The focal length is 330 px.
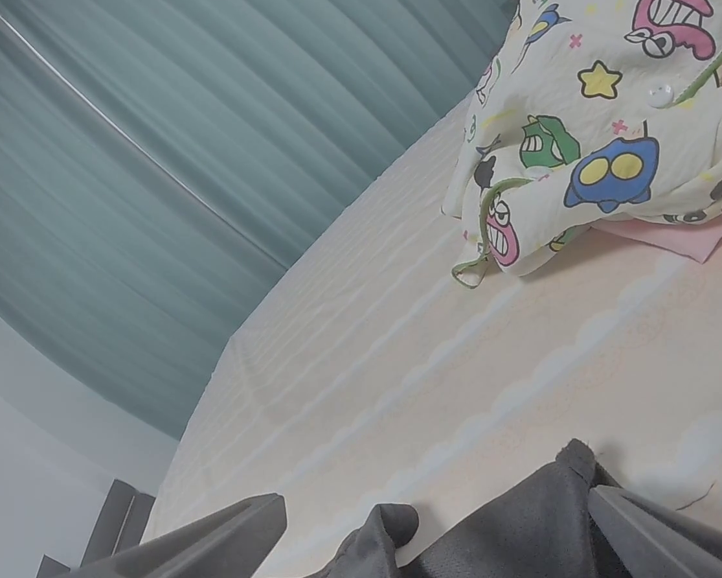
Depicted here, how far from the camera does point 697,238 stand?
0.369 feet

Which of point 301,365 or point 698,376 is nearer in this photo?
point 698,376

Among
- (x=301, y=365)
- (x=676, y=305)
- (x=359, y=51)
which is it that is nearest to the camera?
(x=676, y=305)

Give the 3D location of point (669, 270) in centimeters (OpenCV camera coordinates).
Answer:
(15.3, -1.4, 12.5)

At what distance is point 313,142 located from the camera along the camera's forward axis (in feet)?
4.638

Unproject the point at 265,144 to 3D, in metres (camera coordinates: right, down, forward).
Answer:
(-0.422, -0.619, 1.413)

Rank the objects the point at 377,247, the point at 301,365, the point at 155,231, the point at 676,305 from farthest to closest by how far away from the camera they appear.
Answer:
the point at 155,231
the point at 377,247
the point at 301,365
the point at 676,305

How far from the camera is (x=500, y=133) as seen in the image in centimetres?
19.1

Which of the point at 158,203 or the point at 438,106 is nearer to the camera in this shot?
the point at 438,106

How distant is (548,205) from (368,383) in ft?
0.670

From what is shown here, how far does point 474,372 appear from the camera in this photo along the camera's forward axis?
0.194m

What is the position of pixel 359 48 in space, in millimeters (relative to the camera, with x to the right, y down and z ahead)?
(-44, -977, 1245)

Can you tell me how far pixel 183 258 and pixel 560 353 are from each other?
1.787m

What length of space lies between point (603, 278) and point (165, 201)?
176.2cm

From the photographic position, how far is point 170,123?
135.3 cm

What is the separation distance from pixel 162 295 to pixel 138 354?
46.9cm

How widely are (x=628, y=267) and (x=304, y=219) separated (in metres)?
1.497

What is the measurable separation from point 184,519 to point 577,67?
730 millimetres

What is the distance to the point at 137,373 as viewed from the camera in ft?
6.286

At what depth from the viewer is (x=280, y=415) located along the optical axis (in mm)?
402

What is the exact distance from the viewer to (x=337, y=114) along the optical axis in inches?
53.71

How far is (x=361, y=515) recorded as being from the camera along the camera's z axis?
0.187m
